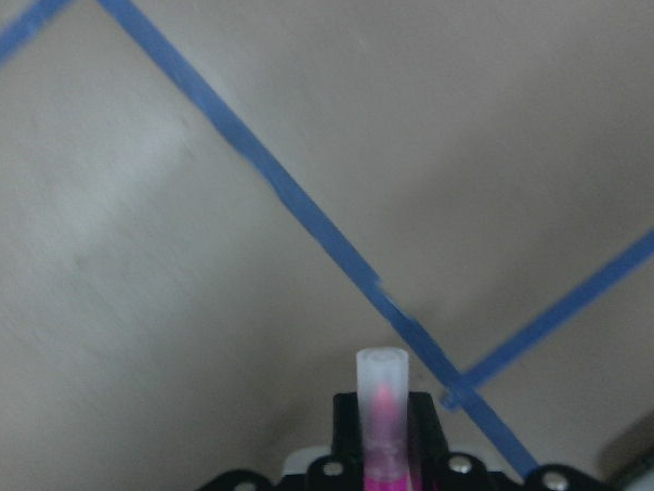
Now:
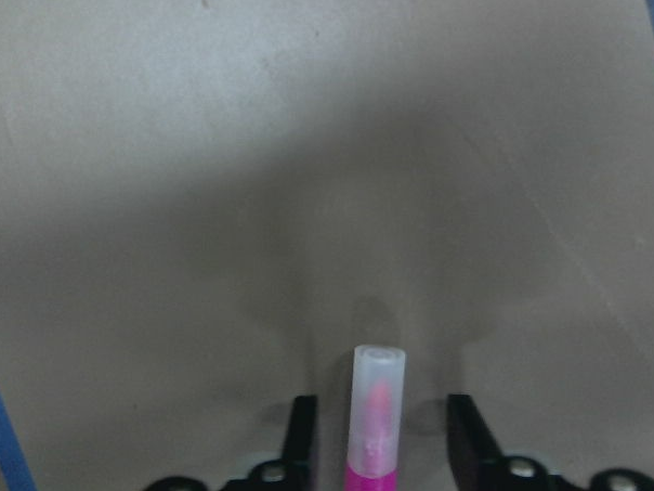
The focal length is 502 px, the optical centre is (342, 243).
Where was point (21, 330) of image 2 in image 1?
out of view
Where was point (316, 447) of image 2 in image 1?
on the gripper
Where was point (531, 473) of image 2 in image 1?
on the gripper
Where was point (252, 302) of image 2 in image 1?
out of view
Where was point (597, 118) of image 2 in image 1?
out of view
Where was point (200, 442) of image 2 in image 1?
out of view
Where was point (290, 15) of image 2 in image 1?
out of view
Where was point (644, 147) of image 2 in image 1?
out of view
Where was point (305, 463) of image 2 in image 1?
on the gripper
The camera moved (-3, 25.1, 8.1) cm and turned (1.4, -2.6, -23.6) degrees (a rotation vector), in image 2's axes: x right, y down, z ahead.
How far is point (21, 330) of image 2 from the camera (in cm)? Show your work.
In image 1: out of view, so can't triangulate
Depth by eye ≈ 16.9 cm
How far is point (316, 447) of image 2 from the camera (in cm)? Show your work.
In image 1: it moves with the camera, so can't triangulate
Depth by eye ≈ 12.5 cm
